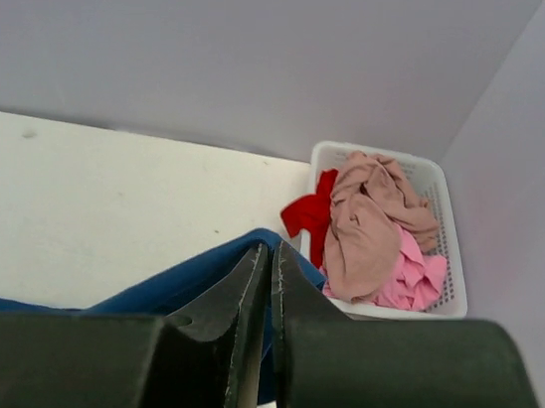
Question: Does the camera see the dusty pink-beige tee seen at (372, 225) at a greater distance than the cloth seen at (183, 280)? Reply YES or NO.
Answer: YES

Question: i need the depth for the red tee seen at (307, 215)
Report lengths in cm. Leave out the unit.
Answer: 64.6

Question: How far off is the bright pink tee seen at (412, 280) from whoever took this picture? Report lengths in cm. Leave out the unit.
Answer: 62.2

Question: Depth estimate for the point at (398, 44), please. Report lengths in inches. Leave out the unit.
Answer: 25.0

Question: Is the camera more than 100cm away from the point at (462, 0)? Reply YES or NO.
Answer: NO

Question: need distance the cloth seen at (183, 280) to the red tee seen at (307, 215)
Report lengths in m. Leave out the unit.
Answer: 0.482

